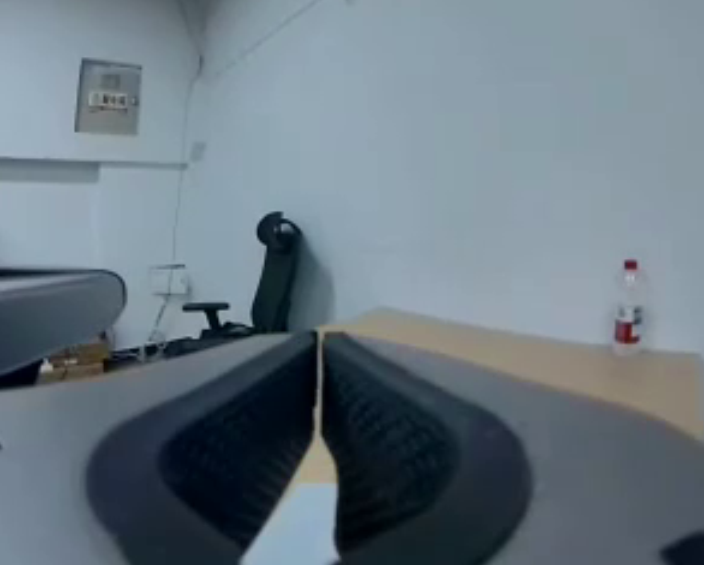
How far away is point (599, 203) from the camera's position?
842mm

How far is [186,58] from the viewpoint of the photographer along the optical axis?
2.341 m

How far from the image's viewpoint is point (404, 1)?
41.96 inches

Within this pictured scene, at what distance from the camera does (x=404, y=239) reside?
1320 mm

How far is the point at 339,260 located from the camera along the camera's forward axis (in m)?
1.595

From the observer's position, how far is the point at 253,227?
2.074 m

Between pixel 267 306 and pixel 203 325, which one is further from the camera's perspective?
pixel 203 325

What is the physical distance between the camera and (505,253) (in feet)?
3.487

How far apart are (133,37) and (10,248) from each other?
5.974ft

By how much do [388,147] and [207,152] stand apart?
1713 mm

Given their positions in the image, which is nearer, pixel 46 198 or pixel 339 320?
pixel 339 320

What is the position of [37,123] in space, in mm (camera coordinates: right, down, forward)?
(-2165, -907, 1796)

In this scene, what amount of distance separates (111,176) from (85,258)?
2.084 ft

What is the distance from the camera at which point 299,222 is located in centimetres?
175.7

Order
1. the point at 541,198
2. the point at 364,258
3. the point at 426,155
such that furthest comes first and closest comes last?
the point at 364,258, the point at 426,155, the point at 541,198

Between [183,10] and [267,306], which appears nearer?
[267,306]

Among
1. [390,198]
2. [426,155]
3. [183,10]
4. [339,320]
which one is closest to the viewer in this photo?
[426,155]

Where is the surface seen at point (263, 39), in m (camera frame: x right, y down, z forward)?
(-0.521, -1.379, 1.730)

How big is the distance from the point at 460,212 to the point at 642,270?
21.64 inches

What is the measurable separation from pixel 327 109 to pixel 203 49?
5.749 feet

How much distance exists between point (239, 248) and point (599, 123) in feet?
6.551

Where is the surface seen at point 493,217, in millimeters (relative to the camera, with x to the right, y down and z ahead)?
(430, -178, 1064)

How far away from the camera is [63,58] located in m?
1.761
